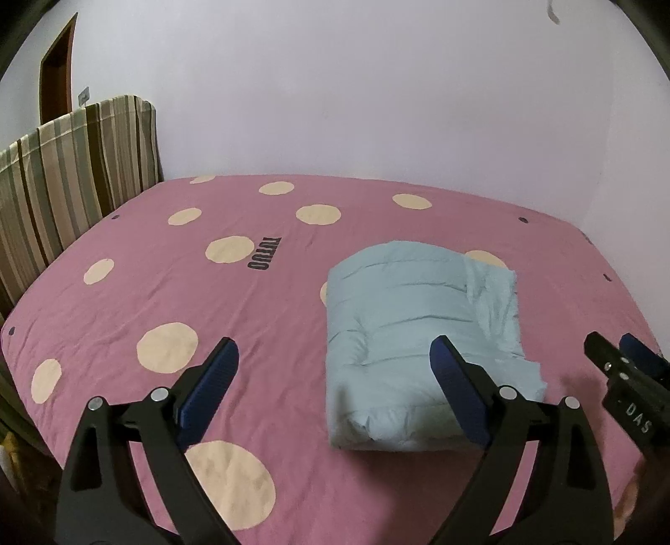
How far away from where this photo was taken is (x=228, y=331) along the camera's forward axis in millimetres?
339

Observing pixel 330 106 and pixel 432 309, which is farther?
pixel 330 106

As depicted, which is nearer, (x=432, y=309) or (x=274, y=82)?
(x=432, y=309)

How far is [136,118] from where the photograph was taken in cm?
70.3

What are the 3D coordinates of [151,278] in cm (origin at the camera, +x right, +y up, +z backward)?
(-35.9, -1.0, -42.3)

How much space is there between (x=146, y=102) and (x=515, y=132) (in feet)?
4.719

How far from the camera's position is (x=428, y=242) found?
1.715ft

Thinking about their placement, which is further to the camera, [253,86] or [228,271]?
[253,86]

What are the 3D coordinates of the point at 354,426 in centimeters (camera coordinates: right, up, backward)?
(1.7, -11.7, -17.5)

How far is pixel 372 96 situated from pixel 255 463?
0.885m

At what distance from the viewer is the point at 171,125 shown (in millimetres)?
810

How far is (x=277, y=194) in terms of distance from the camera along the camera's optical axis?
711 millimetres

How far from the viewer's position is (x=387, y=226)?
1.870 feet

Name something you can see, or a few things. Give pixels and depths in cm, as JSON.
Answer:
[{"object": "pink dotted bed sheet", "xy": [251, 294], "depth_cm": 40.3}]

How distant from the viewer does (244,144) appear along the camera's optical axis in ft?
2.703

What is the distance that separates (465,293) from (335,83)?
0.732 meters

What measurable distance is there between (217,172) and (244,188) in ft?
0.859

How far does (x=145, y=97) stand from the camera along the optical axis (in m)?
0.733
